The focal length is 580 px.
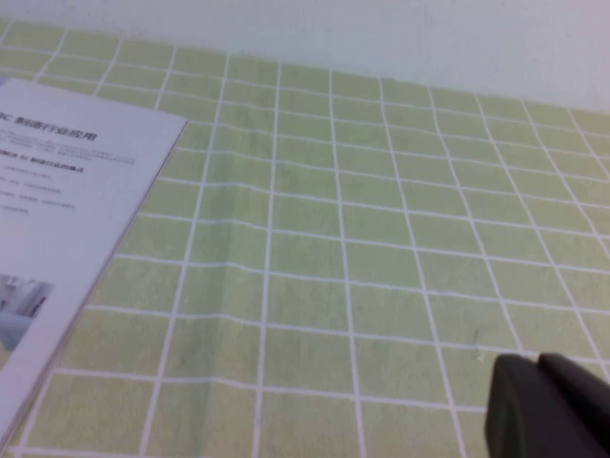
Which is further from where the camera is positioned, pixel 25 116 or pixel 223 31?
pixel 223 31

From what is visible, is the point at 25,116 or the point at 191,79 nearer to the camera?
the point at 25,116

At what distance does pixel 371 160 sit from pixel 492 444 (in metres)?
0.35

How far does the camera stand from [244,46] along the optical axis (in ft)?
1.81

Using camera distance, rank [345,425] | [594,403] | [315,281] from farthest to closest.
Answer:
[315,281] → [345,425] → [594,403]

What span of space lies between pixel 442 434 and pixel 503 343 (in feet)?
0.26

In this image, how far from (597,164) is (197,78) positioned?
1.180 feet

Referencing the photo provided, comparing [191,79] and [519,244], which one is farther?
[191,79]

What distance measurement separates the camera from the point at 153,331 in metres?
0.29

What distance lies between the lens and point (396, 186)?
1.420 ft

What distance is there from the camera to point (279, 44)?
55.2 centimetres

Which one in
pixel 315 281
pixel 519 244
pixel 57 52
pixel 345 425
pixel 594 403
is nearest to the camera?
pixel 594 403

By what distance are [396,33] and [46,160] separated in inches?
13.17

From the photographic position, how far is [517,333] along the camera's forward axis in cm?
33.7

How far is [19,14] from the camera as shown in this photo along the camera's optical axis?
53.3cm

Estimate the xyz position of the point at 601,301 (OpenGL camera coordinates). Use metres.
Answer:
(0.191, -0.038, -0.374)

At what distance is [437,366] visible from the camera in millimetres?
307

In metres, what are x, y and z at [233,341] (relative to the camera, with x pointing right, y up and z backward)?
(-0.035, -0.051, -0.295)

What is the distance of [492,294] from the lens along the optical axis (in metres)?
0.36

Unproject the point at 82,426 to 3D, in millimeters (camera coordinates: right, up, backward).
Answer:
(-94, -79, -248)

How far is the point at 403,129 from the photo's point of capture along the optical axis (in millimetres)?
504

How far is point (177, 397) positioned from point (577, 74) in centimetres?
49.9

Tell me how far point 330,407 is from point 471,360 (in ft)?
0.29
